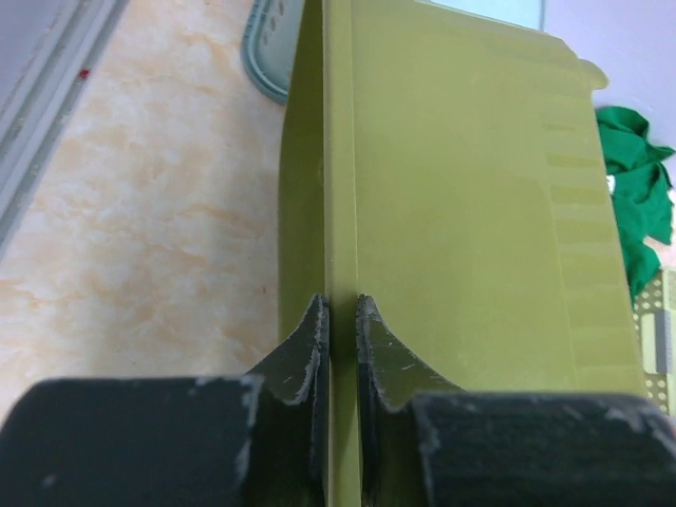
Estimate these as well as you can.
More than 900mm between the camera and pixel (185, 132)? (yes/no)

no

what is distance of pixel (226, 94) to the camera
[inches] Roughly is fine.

~17in

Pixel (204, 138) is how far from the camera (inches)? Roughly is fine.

~16in

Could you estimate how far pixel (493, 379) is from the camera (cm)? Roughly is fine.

~19cm

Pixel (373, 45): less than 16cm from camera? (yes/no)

no

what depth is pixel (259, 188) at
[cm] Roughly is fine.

~42cm

